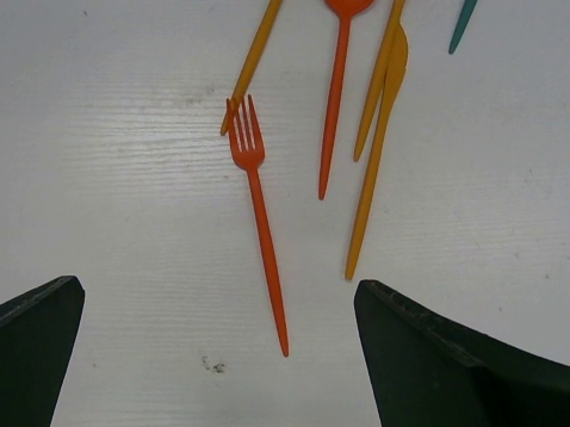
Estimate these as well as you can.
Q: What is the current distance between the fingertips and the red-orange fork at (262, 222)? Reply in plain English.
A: The red-orange fork at (262, 222) lies roughly 16.8 cm from the fingertips.
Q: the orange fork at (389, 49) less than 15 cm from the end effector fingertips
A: no
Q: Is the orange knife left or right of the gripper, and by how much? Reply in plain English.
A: In the left-right direction, the orange knife is displaced from the claw by 10.3 cm right.
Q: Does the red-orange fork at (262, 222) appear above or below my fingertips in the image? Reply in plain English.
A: In the image, the red-orange fork at (262, 222) is above the fingertips.
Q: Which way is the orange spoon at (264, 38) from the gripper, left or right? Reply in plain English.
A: To bring the tool in line with the orange spoon at (264, 38), nudge it right.
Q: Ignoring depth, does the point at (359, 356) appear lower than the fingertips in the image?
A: Yes.
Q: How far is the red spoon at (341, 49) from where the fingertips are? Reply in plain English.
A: Straight-line range from the fingertips to the red spoon at (341, 49): 24.0 cm.
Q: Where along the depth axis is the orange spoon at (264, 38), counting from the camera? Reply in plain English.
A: The camera depth at the orange spoon at (264, 38) is 32.5 cm.
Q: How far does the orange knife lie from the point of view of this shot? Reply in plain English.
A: The orange knife sits 31.9 cm from the camera.
